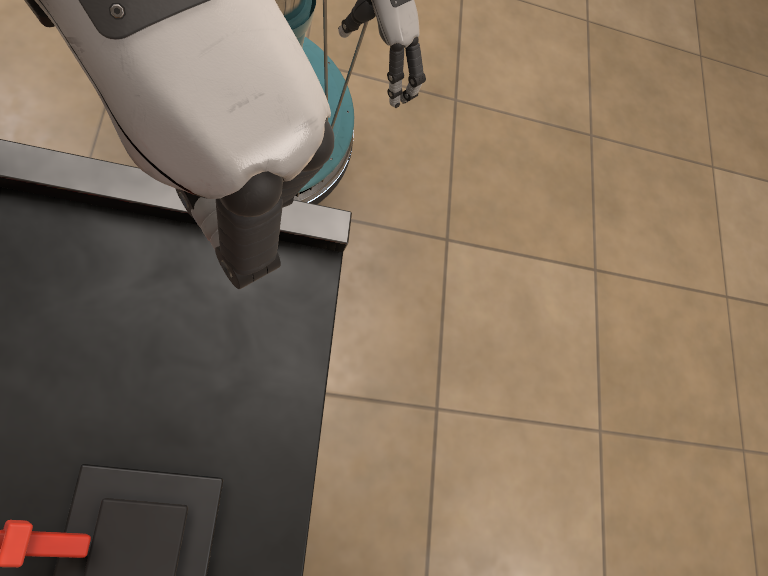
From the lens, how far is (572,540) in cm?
143.0

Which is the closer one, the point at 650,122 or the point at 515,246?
the point at 515,246

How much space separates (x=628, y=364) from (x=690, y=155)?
78.0cm

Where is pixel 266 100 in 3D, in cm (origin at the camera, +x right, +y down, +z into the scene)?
(-2.9, -4.6, 14.6)

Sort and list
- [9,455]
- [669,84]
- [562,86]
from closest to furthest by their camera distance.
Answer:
1. [9,455]
2. [562,86]
3. [669,84]

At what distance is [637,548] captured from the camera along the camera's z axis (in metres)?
1.469

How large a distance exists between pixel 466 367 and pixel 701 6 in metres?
1.699

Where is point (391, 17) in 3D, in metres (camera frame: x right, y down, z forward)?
(0.009, -0.313, 0.689)

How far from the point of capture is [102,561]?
0.358 metres

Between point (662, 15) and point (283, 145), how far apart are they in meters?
2.385

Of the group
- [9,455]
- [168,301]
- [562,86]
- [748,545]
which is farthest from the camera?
[562,86]

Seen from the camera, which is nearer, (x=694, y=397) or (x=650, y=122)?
(x=694, y=397)

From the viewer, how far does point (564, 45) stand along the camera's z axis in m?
1.928

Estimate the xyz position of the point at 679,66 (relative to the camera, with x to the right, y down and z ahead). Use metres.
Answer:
(1.016, -0.762, 2.045)

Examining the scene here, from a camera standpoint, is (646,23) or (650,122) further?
(646,23)

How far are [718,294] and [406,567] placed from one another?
1.220 m

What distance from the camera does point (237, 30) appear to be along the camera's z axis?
0.459 ft

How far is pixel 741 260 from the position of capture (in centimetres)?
185.0

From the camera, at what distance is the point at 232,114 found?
142 mm

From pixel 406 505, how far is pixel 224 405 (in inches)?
40.12

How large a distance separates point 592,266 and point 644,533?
70.7cm

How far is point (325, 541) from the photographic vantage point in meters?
1.282

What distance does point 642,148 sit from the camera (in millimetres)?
1882
